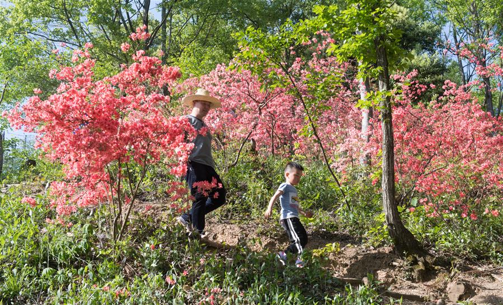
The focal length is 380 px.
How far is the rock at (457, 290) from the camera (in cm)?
378.9
